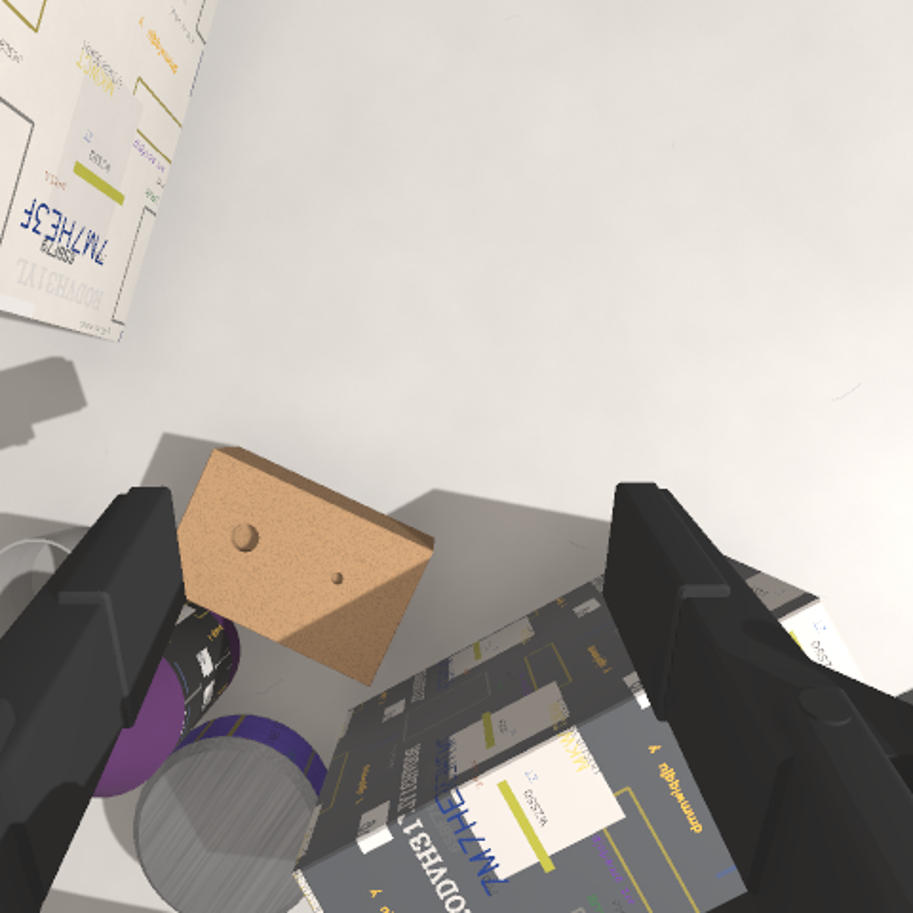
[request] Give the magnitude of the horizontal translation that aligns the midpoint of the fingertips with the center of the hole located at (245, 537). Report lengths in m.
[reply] ~0.08m
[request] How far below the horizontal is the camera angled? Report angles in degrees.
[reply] ~88 deg
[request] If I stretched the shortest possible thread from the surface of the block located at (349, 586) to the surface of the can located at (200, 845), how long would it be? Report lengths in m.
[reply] ~0.05m
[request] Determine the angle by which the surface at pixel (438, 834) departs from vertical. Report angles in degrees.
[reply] ~90 deg
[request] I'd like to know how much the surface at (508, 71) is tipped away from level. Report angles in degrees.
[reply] ~0 deg
